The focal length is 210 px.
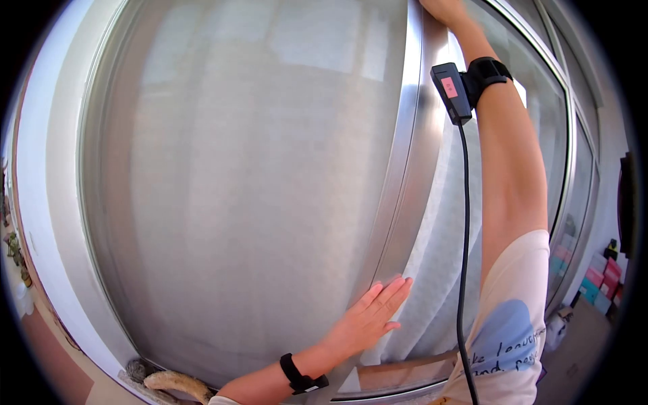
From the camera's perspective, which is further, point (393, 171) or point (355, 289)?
point (355, 289)

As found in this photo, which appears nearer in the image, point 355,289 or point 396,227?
point 396,227

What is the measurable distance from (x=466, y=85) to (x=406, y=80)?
8.3 cm

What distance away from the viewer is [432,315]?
0.573 m

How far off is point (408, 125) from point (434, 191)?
26.2cm

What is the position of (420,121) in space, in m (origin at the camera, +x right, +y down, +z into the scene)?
(0.129, -0.106, 0.225)

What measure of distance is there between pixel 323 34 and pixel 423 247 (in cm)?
55.3

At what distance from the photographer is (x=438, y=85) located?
17.3 centimetres

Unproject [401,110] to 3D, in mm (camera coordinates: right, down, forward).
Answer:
(103, -117, 223)

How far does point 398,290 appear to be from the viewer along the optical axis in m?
0.278

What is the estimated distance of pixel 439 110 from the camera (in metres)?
0.219

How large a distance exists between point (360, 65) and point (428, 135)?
243 mm

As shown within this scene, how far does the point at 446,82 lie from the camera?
16.2cm

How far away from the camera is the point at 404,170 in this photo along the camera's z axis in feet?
0.797

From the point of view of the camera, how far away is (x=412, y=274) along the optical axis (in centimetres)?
49.2

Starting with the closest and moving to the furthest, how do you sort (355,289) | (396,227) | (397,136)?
(397,136), (396,227), (355,289)

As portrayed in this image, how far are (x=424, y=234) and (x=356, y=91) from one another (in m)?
0.360

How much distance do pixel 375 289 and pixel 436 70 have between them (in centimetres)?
29.8

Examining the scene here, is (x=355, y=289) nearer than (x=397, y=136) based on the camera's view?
No

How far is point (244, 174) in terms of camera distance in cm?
41.6

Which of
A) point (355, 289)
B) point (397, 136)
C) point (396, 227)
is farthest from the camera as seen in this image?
point (355, 289)

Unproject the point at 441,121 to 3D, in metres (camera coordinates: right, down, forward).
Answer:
(0.163, -0.110, 0.223)

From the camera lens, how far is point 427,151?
0.235 m
